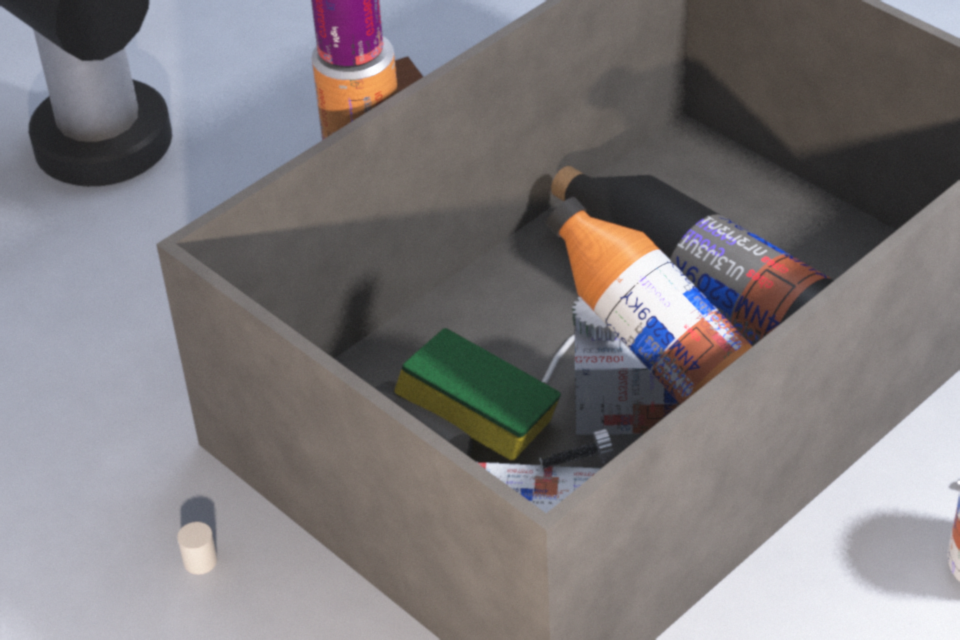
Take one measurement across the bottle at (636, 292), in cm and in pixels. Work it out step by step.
Real size ≈ 6.7 cm
Edge pixels: (605, 323), (670, 261)
Size in pixels = √((670 - 605)² + (323 - 261)²) = 90 px
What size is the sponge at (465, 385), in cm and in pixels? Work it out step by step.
Real size ≈ 11.9 cm
Edge pixels: (412, 355), (541, 429)
Size in pixels = √((541 - 412)² + (429 - 355)²) = 149 px
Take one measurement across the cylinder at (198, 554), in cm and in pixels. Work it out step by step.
Real size ≈ 3.9 cm
Edge pixels: (192, 523), (203, 573)
Size in pixels = √((203 - 192)² + (573 - 523)²) = 51 px
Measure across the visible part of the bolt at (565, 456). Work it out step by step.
Real size ≈ 5.4 cm
Edge pixels: (541, 463), (610, 444)
Size in pixels = √((610 - 541)² + (463 - 444)²) = 72 px
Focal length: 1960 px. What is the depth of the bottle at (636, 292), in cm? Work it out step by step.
Distance from the camera = focal length · real size / size in pixels = 1960 · 6.7 / 90 = 145.9 cm
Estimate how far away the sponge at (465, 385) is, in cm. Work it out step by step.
Distance from the camera = focal length · real size / size in pixels = 1960 · 11.9 / 149 = 156.5 cm
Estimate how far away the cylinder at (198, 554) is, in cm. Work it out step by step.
Distance from the camera = focal length · real size / size in pixels = 1960 · 3.9 / 51 = 149.9 cm
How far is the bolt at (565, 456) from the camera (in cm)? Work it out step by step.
Distance from the camera = focal length · real size / size in pixels = 1960 · 5.4 / 72 = 147.0 cm
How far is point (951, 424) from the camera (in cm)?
158.3
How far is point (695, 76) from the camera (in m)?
1.840
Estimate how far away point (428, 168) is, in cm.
162.9
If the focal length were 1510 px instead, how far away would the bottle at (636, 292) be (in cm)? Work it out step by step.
Distance from the camera = focal length · real size / size in pixels = 1510 · 6.7 / 90 = 112.4 cm
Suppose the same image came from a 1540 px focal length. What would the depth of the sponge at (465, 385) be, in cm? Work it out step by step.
Distance from the camera = focal length · real size / size in pixels = 1540 · 11.9 / 149 = 123.0 cm
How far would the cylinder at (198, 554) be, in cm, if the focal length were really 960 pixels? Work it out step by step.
Distance from the camera = focal length · real size / size in pixels = 960 · 3.9 / 51 = 73.4 cm
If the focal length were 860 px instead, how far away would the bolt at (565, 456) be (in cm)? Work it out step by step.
Distance from the camera = focal length · real size / size in pixels = 860 · 5.4 / 72 = 64.5 cm
